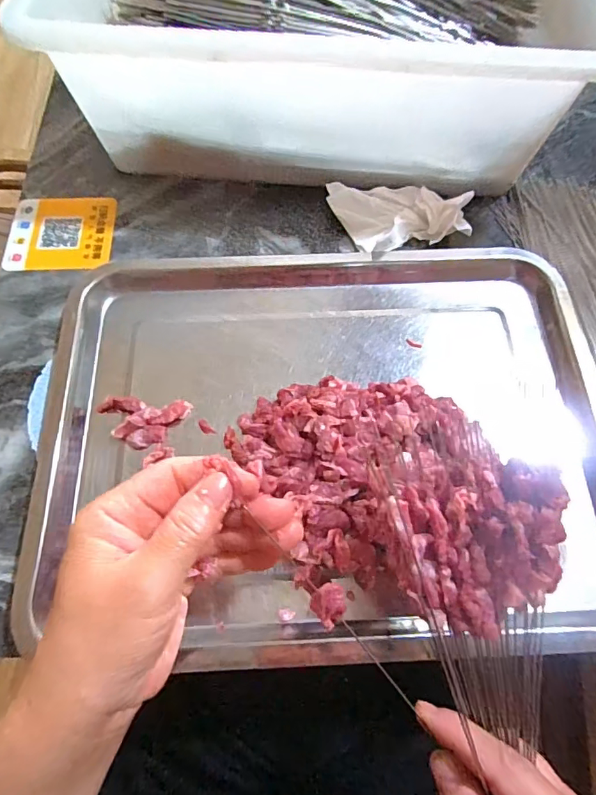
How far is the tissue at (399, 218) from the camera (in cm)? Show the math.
Opposite edges: (326, 189), (474, 195)
True span ≈ 12.9 cm
Apparent span = √((474 - 326)² + (195 - 189)²) = 148 px
Focal length ≈ 470 px
Depth = focal length · true span / apparent span = 470 · 12.9 / 148 = 41.0 cm
